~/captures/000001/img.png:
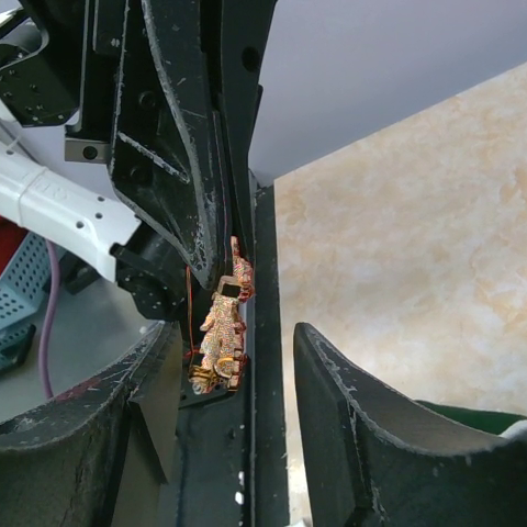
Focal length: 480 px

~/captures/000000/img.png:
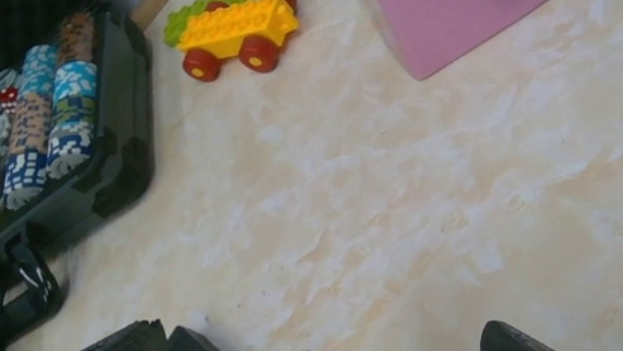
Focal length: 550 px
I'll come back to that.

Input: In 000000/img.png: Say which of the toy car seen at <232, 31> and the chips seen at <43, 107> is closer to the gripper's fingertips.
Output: toy car
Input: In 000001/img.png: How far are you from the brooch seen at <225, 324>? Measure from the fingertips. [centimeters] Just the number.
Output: 1.8
